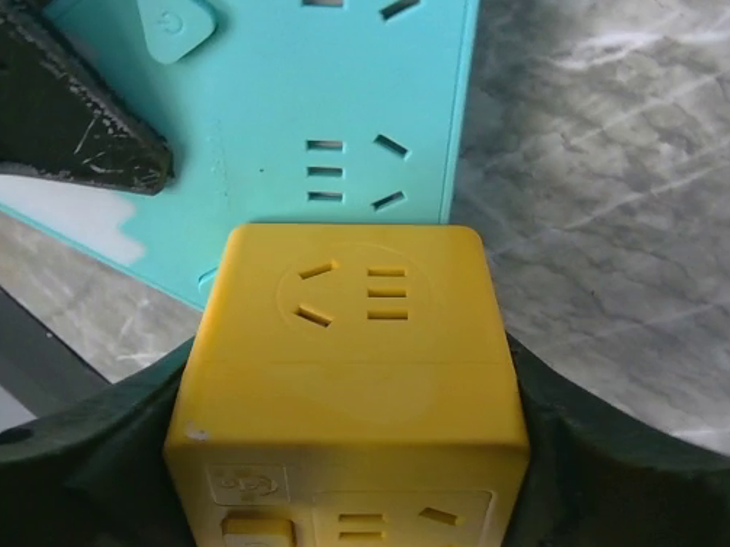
Figure out whether the surface at x=134, y=251 or the surface at x=340, y=292 is nearer the camera. -> The surface at x=340, y=292.
Figure out whether the surface at x=99, y=290 or the surface at x=221, y=137 is nearer the camera. -> The surface at x=221, y=137.
Figure out whether the surface at x=485, y=189 or the surface at x=692, y=155 is nearer the camera. -> The surface at x=692, y=155.
I want to know how far the surface at x=232, y=141 is from the camera. Roughly is fine. -> 12 centimetres.
